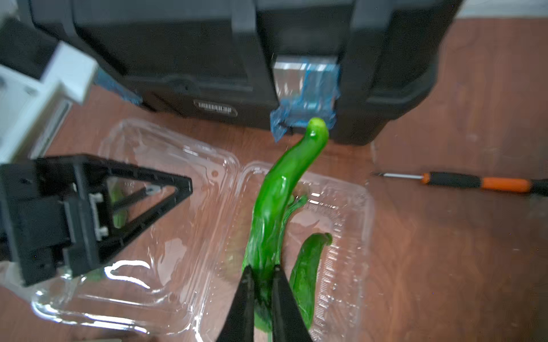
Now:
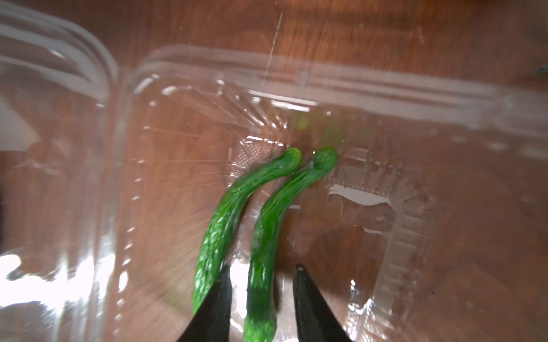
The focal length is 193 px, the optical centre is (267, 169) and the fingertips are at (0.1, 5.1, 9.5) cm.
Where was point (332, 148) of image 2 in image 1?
[305, 195]
